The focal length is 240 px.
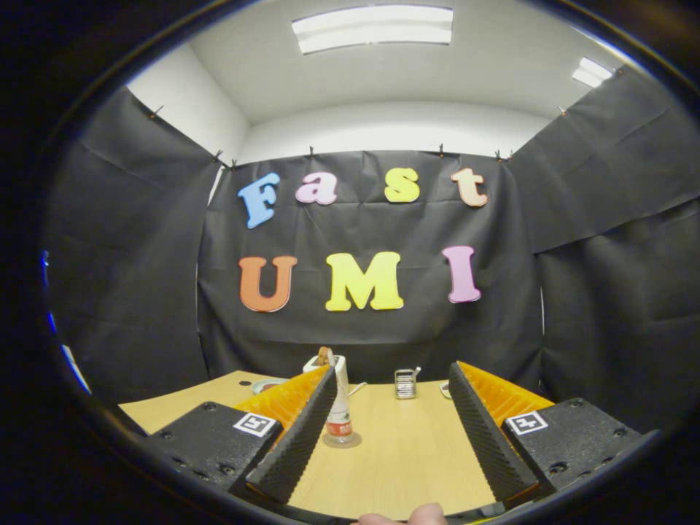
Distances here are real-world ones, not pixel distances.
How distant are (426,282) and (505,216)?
617 millimetres

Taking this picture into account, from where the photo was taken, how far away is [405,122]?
5.611ft

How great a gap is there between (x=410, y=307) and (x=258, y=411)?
3.183 feet

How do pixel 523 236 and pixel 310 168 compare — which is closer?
pixel 523 236

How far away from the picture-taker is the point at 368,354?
3.112ft

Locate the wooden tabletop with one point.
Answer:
[400,460]

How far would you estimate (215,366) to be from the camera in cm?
105.9

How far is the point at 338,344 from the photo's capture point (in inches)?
38.82

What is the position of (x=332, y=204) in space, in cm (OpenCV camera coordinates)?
(-10.7, -36.6, 129.1)

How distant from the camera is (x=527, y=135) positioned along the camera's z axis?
1.42m

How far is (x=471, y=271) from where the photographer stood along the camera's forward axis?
997 mm

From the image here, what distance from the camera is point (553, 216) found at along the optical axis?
0.80 metres

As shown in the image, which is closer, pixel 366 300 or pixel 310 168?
pixel 366 300

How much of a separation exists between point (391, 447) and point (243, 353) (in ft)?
3.04

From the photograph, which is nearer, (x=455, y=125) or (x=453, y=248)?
(x=453, y=248)

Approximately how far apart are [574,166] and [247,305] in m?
1.77

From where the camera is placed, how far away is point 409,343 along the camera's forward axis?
3.070 feet

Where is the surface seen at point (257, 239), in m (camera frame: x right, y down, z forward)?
(-0.535, -0.151, 1.291)
